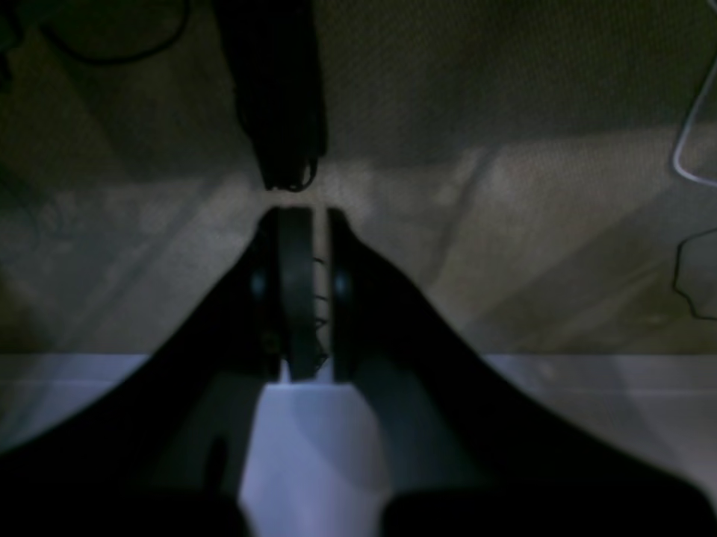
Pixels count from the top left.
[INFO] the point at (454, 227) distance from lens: 74 centimeters
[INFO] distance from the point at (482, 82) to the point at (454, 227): 26 centimeters
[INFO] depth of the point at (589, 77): 55 centimeters
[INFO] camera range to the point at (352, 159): 63 centimeters
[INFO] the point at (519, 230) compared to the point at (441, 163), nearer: The point at (441, 163)
